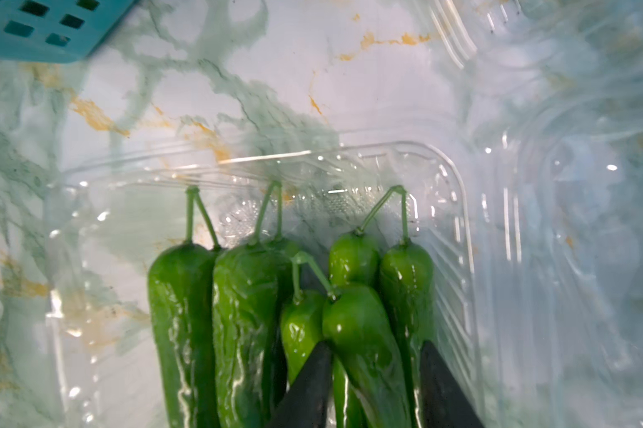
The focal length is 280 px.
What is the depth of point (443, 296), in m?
0.13
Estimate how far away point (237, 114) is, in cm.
13.7
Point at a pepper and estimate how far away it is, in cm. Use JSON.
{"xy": [180, 272], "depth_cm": 10.3}
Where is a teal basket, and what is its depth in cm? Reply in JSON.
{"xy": [36, 7], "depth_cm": 11.6}
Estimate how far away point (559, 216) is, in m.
0.12
